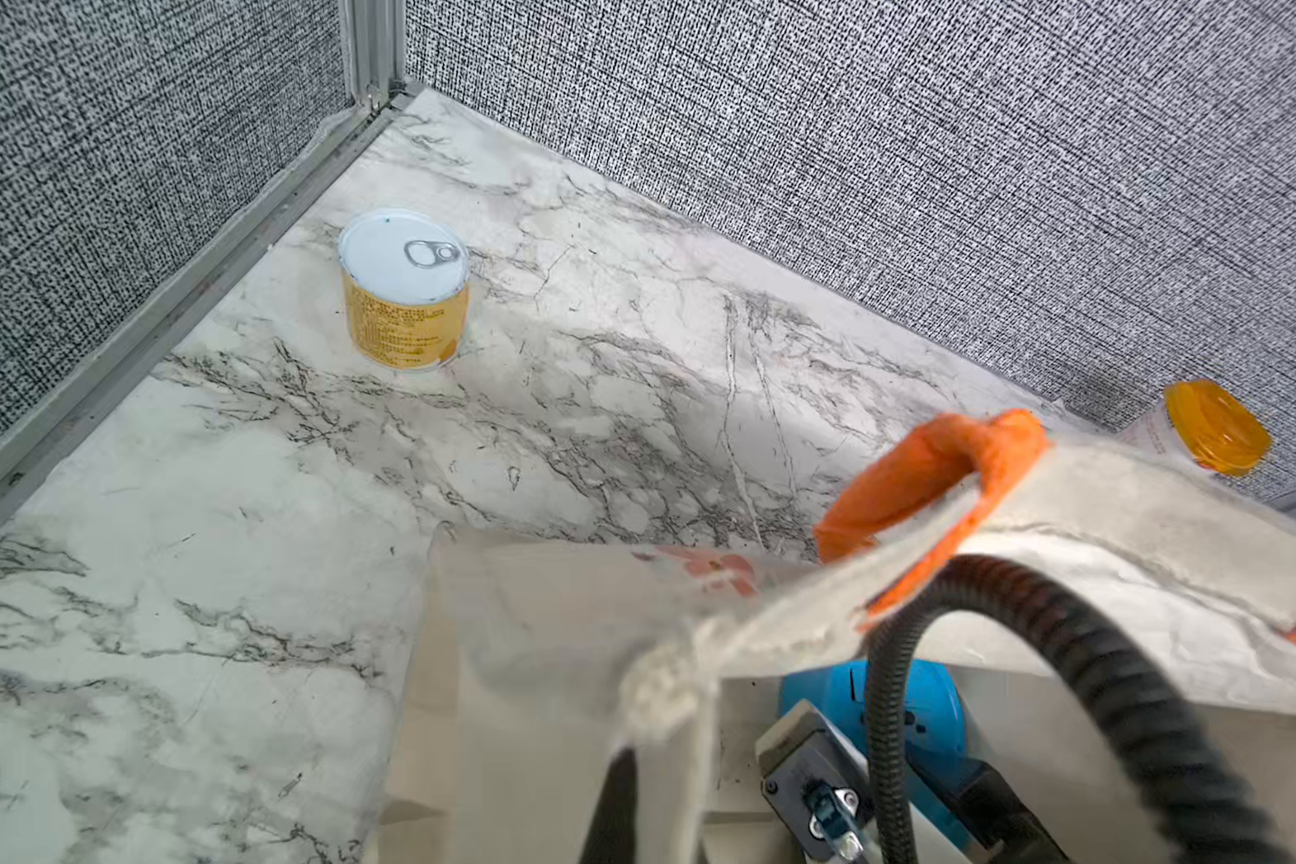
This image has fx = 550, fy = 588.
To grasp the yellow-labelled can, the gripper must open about 7 cm.
